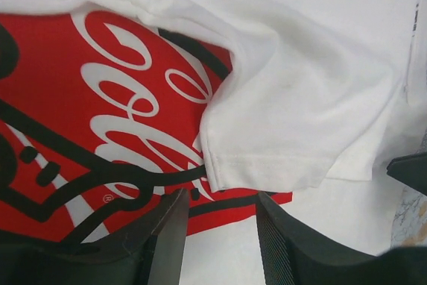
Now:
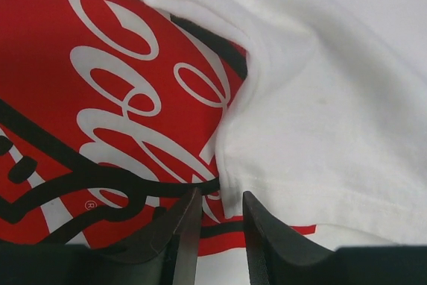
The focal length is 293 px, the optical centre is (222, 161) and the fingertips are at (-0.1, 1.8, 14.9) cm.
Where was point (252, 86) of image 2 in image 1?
[234, 80]
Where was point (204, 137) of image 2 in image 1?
[195, 130]
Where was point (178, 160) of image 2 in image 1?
[176, 151]
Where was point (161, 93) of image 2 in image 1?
[157, 96]
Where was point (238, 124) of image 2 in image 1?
[220, 115]
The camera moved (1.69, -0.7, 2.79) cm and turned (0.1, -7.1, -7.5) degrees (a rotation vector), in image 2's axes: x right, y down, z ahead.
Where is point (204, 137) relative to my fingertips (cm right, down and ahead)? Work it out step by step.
Same point in image 1: (195, 130)
Lens distortion: small
With the camera's turn undone = (195, 130) rotated by (-0.1, 7.1, 7.5) degrees = (236, 130)
Parallax in x = 236 - 204 = 32 px
Pixels from centre = 236 - 222 = 14 px
Depth = (focal length · move right - pixels from centre · move ahead) / parallax = (293 · 1.69 - 14 · 2.79) / 32 = (495.17 - 39.06) / 32 = 456.11 / 32 = 14.3 cm
Right of the camera = (x - centre x) · depth / focal length = (204 - 222) · 14.3 / 293 = -0.9 cm
Down from the camera = (y - centre y) · depth / focal length = (137 - 161) · 14.3 / 293 = -1.2 cm
From the fingertips = (right, down, depth) - fingertips = (-0.9, -1.2, 14.3) - (-0.1, 1.8, 14.9) = (-0.8, -3.0, -0.6) cm
If I closed now, would that point be between the fingertips? no
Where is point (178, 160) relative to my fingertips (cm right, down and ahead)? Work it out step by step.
Same point in image 1: (176, 151)
Lens distortion: small
With the camera's turn undone = (176, 151) rotated by (-0.1, 7.1, 7.5) degrees = (214, 148)
Parallax in x = 214 - 178 = 36 px
Pixels from centre = 214 - 222 = -8 px
Depth = (focal length · move right - pixels from centre · move ahead) / parallax = (293 · 1.69 - (-8) · 2.79) / 36 = (495.17 - (-22.32)) / 36 = 517.49 / 36 = 14.4 cm
Right of the camera = (x - centre x) · depth / focal length = (178 - 222) · 14.4 / 293 = -2.2 cm
Down from the camera = (y - centre y) · depth / focal length = (160 - 161) · 14.4 / 293 = 0.0 cm
From the fingertips = (right, down, depth) - fingertips = (-2.2, 0.0, 14.4) - (-0.1, 1.8, 14.9) = (-2.1, -1.8, -0.5) cm
If I closed now, would that point be between the fingertips? maybe
